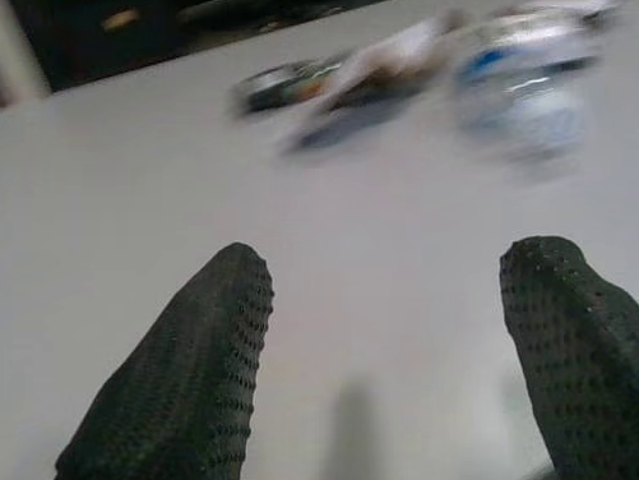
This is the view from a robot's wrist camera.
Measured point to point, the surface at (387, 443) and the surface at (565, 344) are 107 millimeters apart.
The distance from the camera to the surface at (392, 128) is 375 millimeters.
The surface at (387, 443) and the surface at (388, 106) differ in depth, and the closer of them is the surface at (387, 443).
